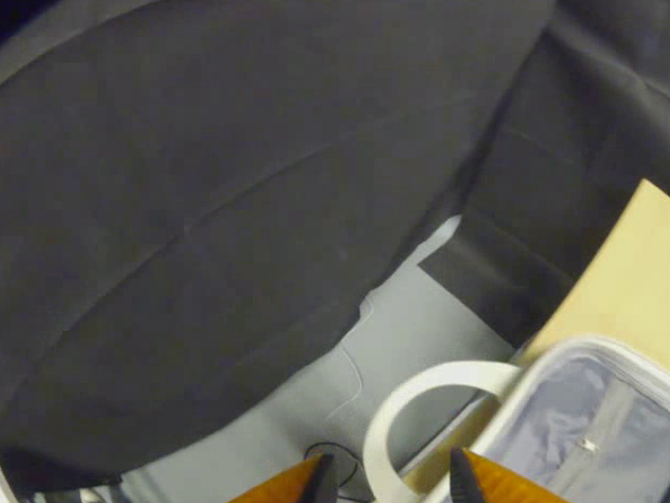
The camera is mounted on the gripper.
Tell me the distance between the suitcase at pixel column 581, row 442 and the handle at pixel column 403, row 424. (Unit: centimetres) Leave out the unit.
101.4
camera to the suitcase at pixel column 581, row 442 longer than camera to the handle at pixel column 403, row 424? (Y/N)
N
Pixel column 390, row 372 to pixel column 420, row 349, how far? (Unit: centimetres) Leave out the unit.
16.5
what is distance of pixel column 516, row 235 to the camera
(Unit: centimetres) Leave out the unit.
118.2
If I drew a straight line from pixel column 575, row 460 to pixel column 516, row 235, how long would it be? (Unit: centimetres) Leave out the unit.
113.9
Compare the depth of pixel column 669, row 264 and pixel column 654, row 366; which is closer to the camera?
pixel column 654, row 366
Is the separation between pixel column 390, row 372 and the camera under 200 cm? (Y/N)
Y
